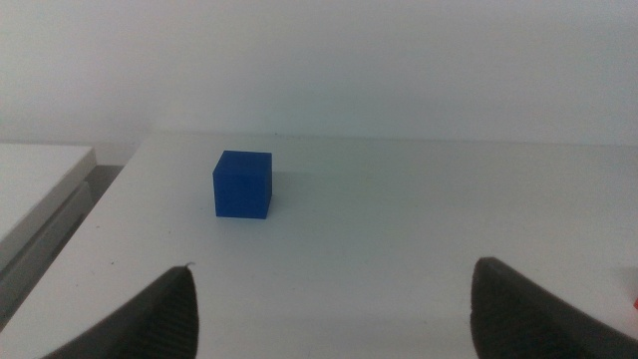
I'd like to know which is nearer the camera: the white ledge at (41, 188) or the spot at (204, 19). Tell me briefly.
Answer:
Looks like the white ledge at (41, 188).
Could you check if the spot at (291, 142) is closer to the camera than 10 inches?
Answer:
Nope.
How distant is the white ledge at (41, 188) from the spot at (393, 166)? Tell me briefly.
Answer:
I'd say 15.7 inches.
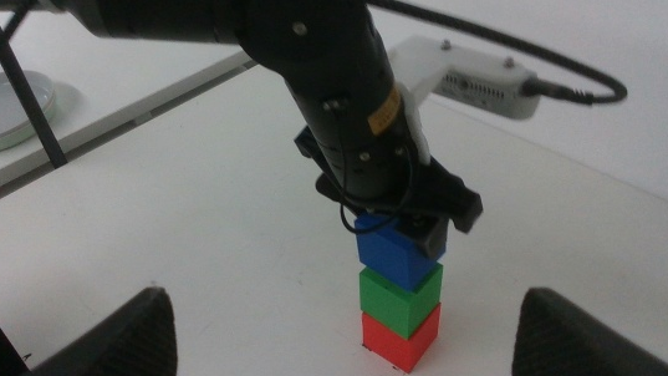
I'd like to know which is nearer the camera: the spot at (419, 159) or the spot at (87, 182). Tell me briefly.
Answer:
Looks like the spot at (419, 159).
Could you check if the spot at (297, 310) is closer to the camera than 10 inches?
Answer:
Nope.
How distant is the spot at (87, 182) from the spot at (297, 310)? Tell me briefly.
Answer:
I'd say 13.6 inches.
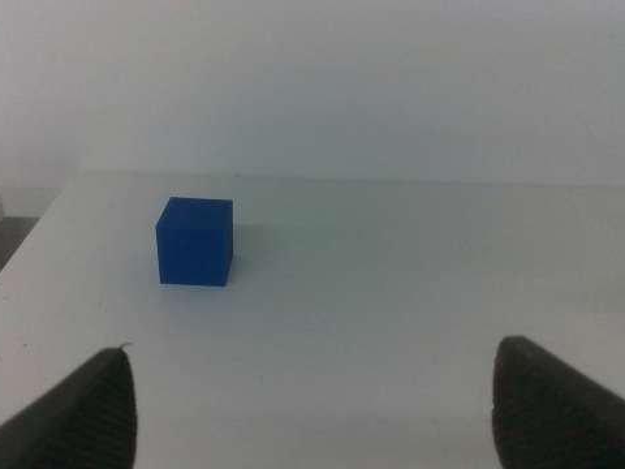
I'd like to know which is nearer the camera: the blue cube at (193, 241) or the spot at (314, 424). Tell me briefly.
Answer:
Looks like the spot at (314, 424).
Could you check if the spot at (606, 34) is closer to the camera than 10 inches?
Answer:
Nope.
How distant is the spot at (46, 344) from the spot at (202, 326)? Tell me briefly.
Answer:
I'd say 4.0 inches.
